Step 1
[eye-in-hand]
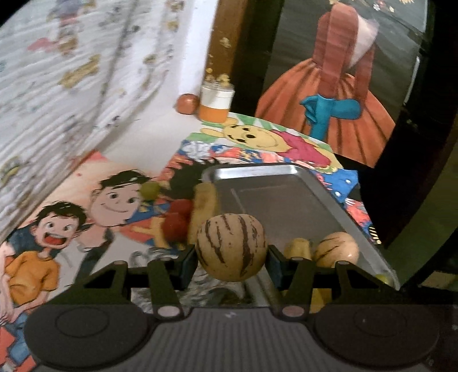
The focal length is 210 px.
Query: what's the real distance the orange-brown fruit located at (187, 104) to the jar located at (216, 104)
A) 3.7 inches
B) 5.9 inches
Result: A
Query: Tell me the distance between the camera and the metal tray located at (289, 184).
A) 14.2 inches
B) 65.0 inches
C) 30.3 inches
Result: A
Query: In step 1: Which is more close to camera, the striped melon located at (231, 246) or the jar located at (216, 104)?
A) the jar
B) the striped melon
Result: B
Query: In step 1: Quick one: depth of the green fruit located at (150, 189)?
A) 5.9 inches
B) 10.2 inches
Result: B
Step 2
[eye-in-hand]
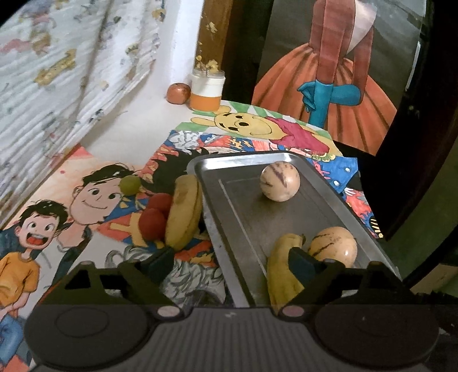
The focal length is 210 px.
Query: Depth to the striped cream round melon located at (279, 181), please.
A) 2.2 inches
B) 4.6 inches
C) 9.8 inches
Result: C
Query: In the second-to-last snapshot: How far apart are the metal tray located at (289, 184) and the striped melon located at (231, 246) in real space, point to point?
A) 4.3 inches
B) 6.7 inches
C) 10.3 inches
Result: C
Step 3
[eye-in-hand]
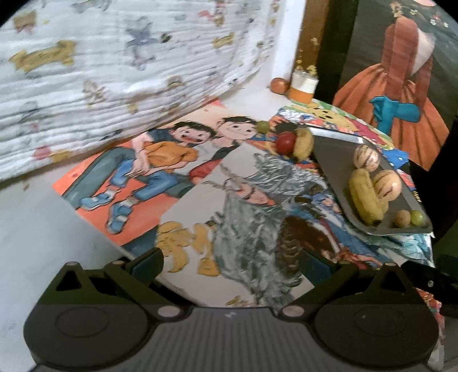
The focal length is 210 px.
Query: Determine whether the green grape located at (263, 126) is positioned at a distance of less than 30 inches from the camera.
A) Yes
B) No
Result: A
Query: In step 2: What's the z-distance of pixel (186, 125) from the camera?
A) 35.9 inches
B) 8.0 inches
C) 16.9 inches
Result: C
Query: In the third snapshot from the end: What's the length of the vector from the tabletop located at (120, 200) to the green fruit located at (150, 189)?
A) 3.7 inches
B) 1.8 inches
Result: B
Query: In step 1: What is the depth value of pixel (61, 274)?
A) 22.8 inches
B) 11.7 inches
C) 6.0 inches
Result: C
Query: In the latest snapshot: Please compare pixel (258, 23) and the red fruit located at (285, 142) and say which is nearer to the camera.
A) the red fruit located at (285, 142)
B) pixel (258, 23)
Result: A
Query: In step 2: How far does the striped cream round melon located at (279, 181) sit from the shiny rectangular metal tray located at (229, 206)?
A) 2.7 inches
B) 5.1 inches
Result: A
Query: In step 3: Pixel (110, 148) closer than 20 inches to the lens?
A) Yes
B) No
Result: A
